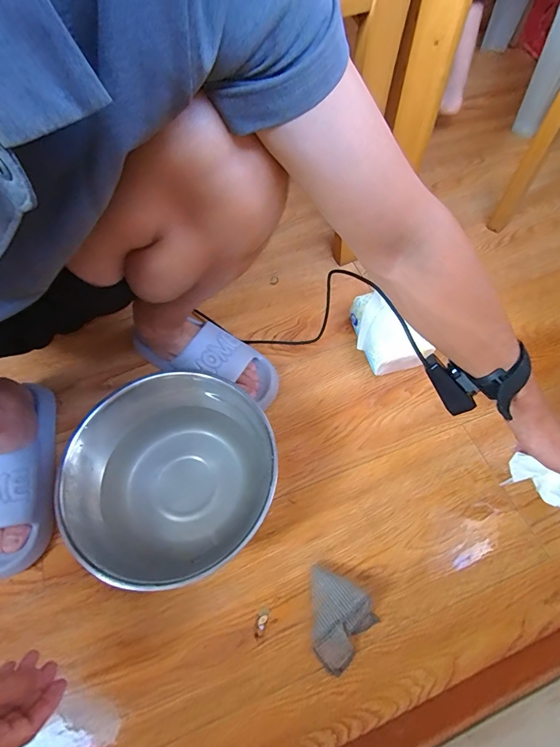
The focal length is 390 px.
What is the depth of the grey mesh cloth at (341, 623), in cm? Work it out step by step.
Endpoints: (333, 571), (334, 675)
Physical size ~ 12.2 cm
Size in the image = sqrt((334 - 333)**2 + (675 - 571)**2) = 104 px
Depth = focal length * physical size / size in the image = 390 * 12.2 / 104 = 45.8 cm
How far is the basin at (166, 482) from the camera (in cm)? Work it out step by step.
Endpoints: (55, 484), (276, 484)
Physical size ~ 28.3 cm
Size in the image = 276 - 55 = 221 px
Depth = focal length * physical size / size in the image = 390 * 28.3 / 221 = 49.9 cm
